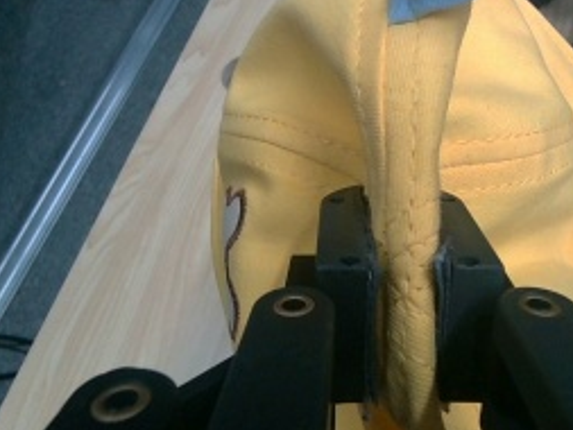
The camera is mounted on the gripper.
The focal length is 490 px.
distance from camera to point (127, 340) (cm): 48.3
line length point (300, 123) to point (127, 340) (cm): 40.2
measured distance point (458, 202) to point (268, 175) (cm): 6.2
